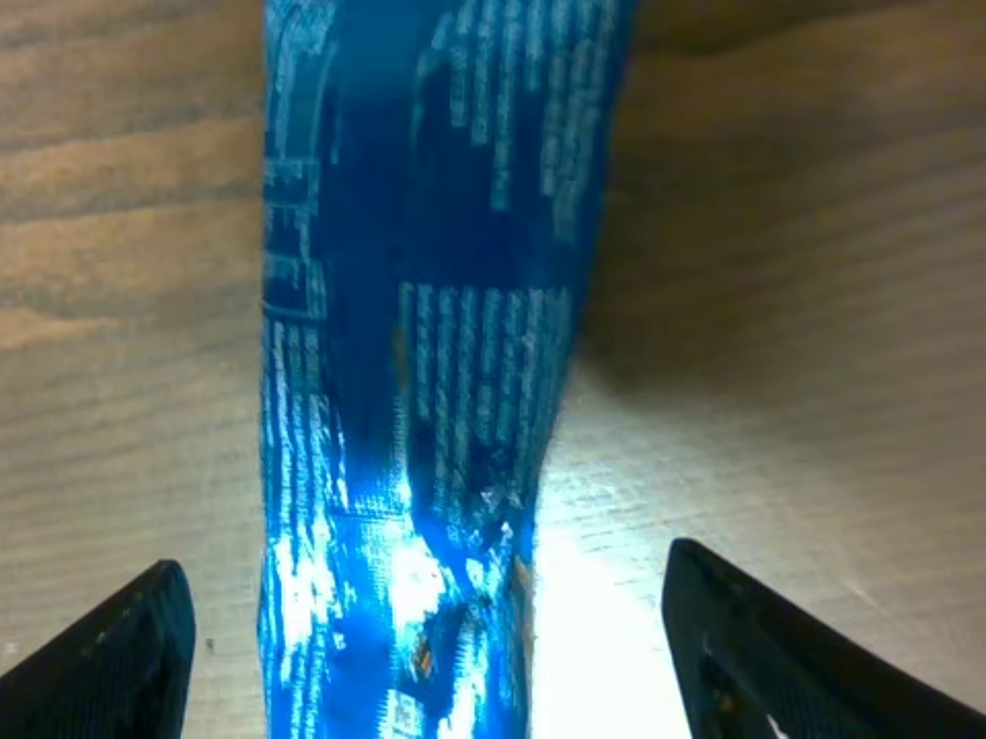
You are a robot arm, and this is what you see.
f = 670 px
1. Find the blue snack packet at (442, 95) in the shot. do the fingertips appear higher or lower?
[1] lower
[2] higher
[1] lower
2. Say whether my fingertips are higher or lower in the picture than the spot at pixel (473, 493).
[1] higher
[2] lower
[2] lower
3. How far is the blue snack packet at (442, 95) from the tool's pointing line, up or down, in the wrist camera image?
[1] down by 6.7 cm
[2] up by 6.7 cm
[2] up by 6.7 cm
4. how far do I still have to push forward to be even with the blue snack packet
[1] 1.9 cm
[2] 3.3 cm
[1] 1.9 cm
